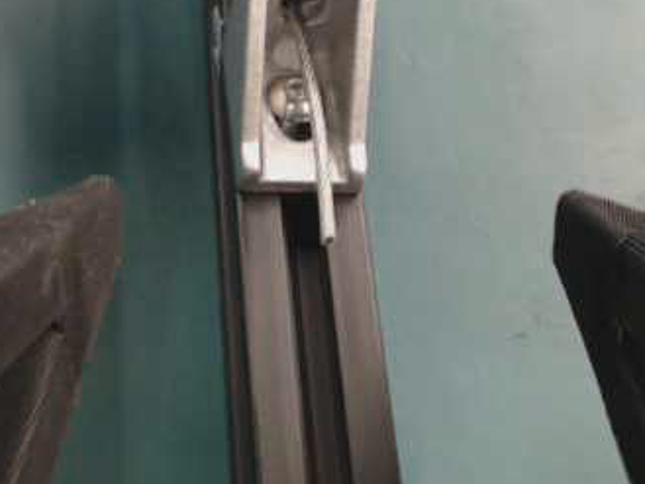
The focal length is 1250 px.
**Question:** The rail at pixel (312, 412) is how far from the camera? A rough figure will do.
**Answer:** It's 16 centimeters away.

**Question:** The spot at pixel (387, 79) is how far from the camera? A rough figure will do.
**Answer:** It's 24 centimeters away.

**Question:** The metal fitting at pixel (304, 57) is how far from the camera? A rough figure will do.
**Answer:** It's 18 centimeters away.

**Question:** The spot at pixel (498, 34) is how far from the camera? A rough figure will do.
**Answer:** It's 26 centimeters away.

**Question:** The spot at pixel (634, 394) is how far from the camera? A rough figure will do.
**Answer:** It's 14 centimeters away.

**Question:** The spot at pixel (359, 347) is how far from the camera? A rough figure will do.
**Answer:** It's 17 centimeters away.

